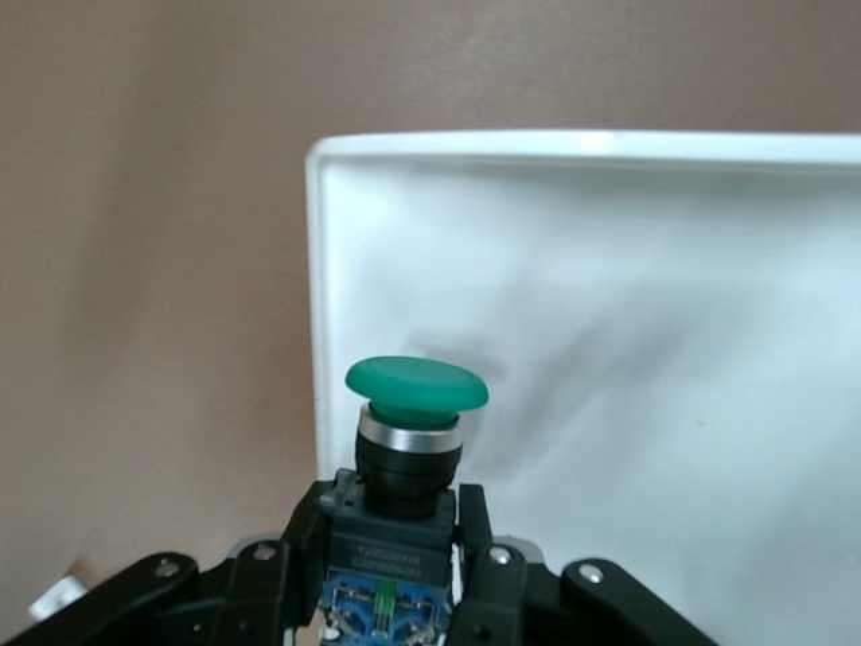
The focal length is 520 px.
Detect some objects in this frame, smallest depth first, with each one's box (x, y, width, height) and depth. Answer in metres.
1. white plastic tray: [308, 132, 553, 514]; 0.213 m
2. small white object: [28, 576, 58, 46]; 0.331 m

